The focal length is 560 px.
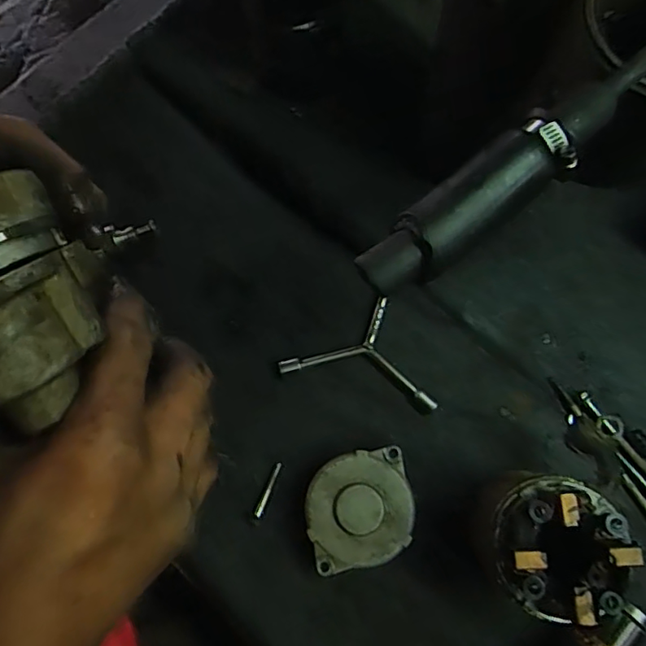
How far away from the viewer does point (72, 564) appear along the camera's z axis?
17.2 centimetres

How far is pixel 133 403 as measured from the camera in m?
0.19

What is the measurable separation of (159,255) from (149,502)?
320 millimetres

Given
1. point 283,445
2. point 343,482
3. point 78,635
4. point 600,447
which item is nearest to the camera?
point 78,635

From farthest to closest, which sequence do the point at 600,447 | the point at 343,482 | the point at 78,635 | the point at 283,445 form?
the point at 283,445, the point at 343,482, the point at 600,447, the point at 78,635

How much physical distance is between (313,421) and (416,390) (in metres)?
0.09

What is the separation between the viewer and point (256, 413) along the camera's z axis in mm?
442

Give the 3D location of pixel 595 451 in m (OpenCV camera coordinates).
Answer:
(0.169, 0.079, 0.345)

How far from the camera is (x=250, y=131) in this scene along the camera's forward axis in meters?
0.51

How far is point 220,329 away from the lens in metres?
0.46

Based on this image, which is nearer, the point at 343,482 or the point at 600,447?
the point at 600,447

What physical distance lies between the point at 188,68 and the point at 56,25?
1.86 metres

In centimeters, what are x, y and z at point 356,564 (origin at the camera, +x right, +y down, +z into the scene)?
(2.3, 16.6, 38.3)

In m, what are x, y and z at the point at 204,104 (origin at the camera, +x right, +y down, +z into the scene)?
(-0.109, -0.201, 0.513)

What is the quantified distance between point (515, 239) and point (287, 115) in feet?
0.75

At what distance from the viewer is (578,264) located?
0.47 metres

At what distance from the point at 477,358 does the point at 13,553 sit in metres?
0.36

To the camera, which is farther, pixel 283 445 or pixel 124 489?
pixel 283 445

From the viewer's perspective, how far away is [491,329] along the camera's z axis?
1.497 feet

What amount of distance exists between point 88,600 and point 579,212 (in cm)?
44.7

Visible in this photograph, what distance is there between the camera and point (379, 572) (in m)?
0.41

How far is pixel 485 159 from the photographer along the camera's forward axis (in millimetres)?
226

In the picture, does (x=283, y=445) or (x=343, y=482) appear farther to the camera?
(x=283, y=445)
